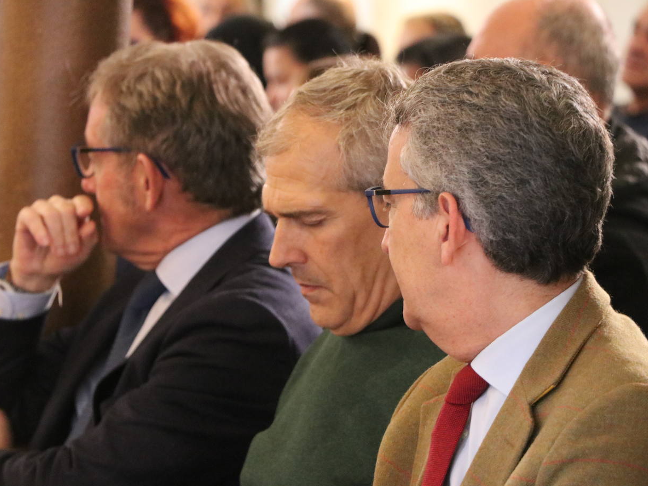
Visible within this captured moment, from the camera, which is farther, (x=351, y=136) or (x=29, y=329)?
(x=29, y=329)

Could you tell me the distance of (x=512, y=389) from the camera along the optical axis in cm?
233

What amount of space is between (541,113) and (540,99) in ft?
0.11

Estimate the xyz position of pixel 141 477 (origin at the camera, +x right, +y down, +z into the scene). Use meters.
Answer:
(-0.37, 0.47, 3.58)

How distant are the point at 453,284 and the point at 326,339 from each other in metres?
1.26

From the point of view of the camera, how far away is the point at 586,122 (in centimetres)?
234

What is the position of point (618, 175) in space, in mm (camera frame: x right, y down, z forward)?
(768, -176, 4659)

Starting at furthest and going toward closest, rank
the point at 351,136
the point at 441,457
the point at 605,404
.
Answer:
the point at 351,136 → the point at 441,457 → the point at 605,404

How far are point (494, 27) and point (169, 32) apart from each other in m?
2.91

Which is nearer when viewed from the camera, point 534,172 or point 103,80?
point 534,172

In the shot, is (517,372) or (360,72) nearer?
(517,372)

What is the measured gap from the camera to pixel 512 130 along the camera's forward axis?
2.29m

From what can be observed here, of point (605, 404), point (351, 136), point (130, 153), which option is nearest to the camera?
point (605, 404)

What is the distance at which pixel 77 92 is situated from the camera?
5.02m

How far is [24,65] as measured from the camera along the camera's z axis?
495cm

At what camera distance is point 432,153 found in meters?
2.43

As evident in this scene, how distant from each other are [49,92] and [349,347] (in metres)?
1.82

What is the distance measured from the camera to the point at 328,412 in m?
3.34

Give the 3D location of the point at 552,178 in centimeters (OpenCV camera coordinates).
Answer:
(29, -8, 229)

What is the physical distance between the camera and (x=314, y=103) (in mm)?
3428

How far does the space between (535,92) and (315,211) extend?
108 cm

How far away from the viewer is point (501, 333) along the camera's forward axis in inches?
96.6

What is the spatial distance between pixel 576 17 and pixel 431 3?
43.9 feet
